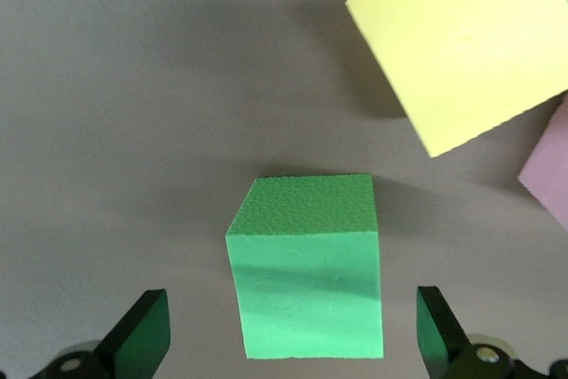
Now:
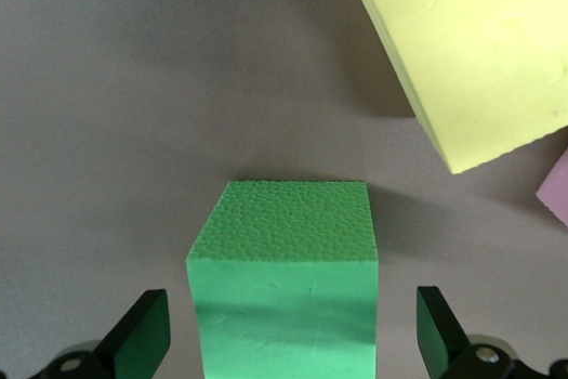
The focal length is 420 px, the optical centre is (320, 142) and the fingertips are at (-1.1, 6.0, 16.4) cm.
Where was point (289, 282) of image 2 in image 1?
[308, 251]
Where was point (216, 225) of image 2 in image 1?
[247, 211]
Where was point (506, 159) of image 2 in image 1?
[483, 147]
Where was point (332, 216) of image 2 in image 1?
[341, 200]
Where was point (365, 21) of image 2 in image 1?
[360, 40]
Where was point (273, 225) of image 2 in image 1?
[293, 209]
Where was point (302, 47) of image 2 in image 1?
[311, 63]
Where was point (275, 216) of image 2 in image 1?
[294, 202]
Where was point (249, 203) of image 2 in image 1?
[273, 193]
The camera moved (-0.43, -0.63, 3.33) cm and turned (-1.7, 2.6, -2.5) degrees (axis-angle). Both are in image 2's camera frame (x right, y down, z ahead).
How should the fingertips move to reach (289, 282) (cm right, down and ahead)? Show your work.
Match in image 1: (308, 251)
Lens distortion: small
Corrected for the turn = (308, 251) rotated by (1.7, -2.6, 2.5) degrees = (285, 237)
Shift in y = 237 - 282 = -45 px
Pixels from centre = 237 - 142 = 95 px
Depth = (focal length * move down - pixels from centre * move ahead) / shift = (420 * (-0.63) - 95 * 3.33) / (-45) = (-264.6 - 316.35) / (-45) = -580.95 / (-45) = 12.9 cm
Right of the camera = (x - centre x) * depth / focal length = (289 - 320) * 12.9 / 420 = -1.0 cm
Down from the camera = (y - centre y) * depth / focal length = (282 - 142) * 12.9 / 420 = 4.3 cm
Offset = (right, down, depth) - fingertips = (-1.0, 4.3, 12.9) - (-1.1, 6.0, 16.4) = (0.1, -1.7, -3.5) cm
If I closed now, would that point be between the fingertips? no
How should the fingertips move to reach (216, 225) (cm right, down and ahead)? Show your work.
Match in image 1: (247, 211)
Lens distortion: small
Corrected for the turn = (247, 211) rotated by (1.7, -2.6, 2.5) degrees = (225, 195)
Shift in y = 195 - 225 = -30 px
Pixels from centre = 195 - 142 = 53 px
Depth = (focal length * move down - pixels from centre * move ahead) / shift = (420 * (-0.63) - 53 * 3.33) / (-30) = (-264.6 - 176.49) / (-30) = -441.09 / (-30) = 14.7 cm
Right of the camera = (x - centre x) * depth / focal length = (216 - 320) * 14.7 / 420 = -3.6 cm
Down from the camera = (y - centre y) * depth / focal length = (225 - 142) * 14.7 / 420 = 2.9 cm
Offset = (right, down, depth) - fingertips = (-3.6, 2.9, 14.7) - (-1.1, 6.0, 16.4) = (-2.5, -3.1, -1.7) cm
If I closed now, would that point be between the fingertips? no
